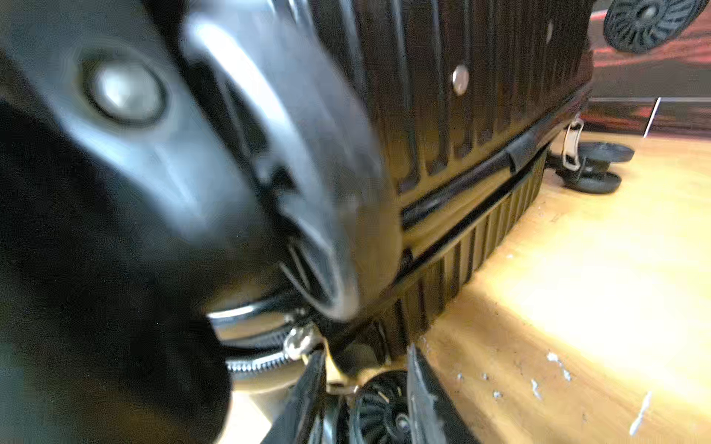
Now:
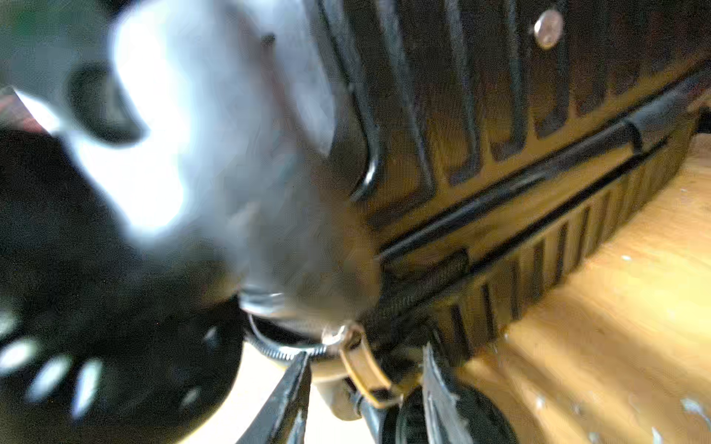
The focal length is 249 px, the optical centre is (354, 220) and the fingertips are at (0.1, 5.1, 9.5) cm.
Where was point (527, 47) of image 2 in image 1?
[448, 89]
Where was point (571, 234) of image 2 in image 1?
[477, 238]
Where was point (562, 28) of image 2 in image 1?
[468, 81]
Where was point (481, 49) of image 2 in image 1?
[419, 86]
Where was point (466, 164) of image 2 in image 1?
[410, 176]
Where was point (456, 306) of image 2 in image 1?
[399, 301]
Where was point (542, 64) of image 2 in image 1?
[456, 104]
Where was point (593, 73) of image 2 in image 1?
[486, 115]
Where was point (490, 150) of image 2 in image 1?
[425, 166]
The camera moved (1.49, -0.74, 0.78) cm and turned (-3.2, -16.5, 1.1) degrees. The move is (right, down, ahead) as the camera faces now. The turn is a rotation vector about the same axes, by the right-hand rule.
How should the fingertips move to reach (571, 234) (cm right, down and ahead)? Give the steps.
Same point in image 1: (477, 238)
Lens distortion: small
Without the rotation = (477, 238) rotated by (3.2, 16.5, -1.1) degrees = (584, 223)
Parallax in x = 584 − 571 = 13 px
Pixels from centre = 584 − 354 = 230 px
Depth = (focal length × move right − pixels from centre × move ahead) ÷ parallax = (249 × 1.49 − 230 × 0.78) ÷ 13 = (371.01 − 179.4) ÷ 13 = 191.61 ÷ 13 = 14.7 cm
Right of the camera = (x − centre x) × depth ÷ focal length = (571 − 354) × 14.7 ÷ 249 = 12.8 cm
Down from the camera = (y − centre y) × depth ÷ focal length = (234 − 220) × 14.7 ÷ 249 = 0.8 cm
From the fingertips = (right, down, depth) − fingertips = (12.8, 0.8, 14.7) − (0.1, 5.1, 9.5) = (12.7, -4.3, 5.2) cm
Would closing now pinch that exact spot? no
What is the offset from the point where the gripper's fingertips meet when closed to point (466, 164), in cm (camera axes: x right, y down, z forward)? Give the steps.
Same point in image 1: (410, 176)
Lens distortion: small
Without the rotation = (410, 176) rotated by (3.2, 16.5, -1.1) degrees = (493, 153)
Parallax in x = 493 − 466 = 27 px
Pixels from centre = 493 − 354 = 139 px
Depth = (focal length × move right − pixels from centre × move ahead) ÷ parallax = (249 × 1.49 − 139 × 0.78) ÷ 27 = (371.01 − 108.42) ÷ 27 = 262.59 ÷ 27 = 9.7 cm
Right of the camera ≈ 4.4 cm
Down from the camera ≈ -2.0 cm
From the fingertips = (right, down, depth) − fingertips = (4.4, -2.0, 9.7) − (0.1, 5.1, 9.5) = (4.3, -7.1, 0.2) cm
Would closing now pinch that exact spot? no
